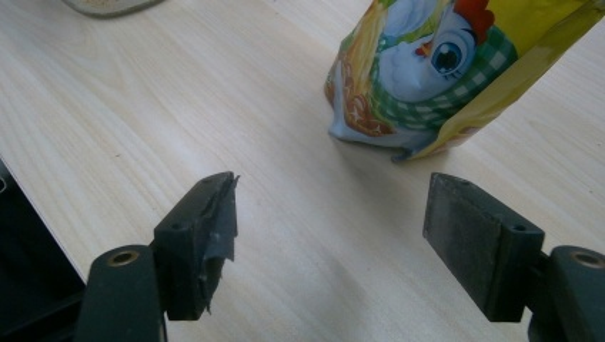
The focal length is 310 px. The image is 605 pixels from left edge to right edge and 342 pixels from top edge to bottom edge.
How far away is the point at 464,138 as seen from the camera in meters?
0.151

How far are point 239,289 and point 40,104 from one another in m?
0.143

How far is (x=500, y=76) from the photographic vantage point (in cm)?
9.6

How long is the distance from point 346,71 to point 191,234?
0.126 m

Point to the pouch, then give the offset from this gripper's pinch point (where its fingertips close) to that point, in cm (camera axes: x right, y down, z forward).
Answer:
[444, 64], offset (3.9, -4.2, -0.8)

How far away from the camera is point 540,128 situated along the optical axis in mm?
213

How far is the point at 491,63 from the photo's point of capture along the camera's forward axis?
0.097m

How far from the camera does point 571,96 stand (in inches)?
9.47

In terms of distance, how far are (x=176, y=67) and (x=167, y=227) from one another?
154 millimetres

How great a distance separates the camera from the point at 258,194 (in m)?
0.154

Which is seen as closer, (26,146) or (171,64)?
(26,146)

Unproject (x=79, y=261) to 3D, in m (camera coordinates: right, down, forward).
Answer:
(-0.091, 0.037, 0.125)

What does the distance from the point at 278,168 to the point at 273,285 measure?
2.32 inches

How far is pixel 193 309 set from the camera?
66 millimetres

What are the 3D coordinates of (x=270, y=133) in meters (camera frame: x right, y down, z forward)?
(-0.018, -0.021, 0.175)

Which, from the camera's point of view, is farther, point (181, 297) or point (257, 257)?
point (257, 257)

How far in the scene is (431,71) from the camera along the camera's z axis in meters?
0.109

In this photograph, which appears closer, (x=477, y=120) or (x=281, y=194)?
(x=477, y=120)
